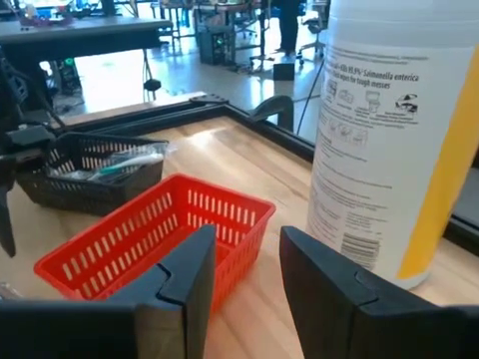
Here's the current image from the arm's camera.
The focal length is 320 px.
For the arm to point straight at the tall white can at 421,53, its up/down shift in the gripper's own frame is 59mm up.
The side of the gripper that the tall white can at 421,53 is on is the right.
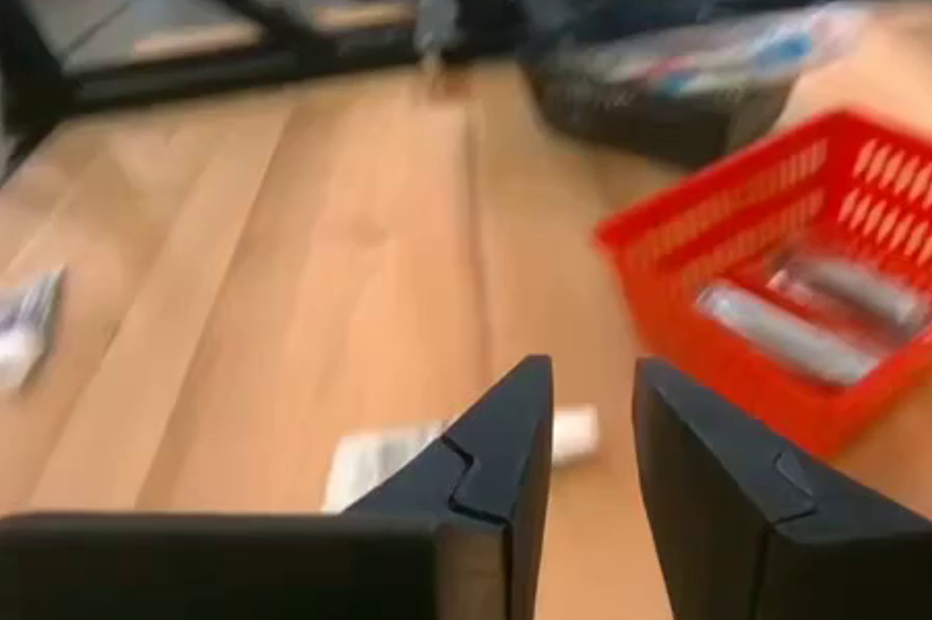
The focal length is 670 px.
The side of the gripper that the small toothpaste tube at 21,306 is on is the left.
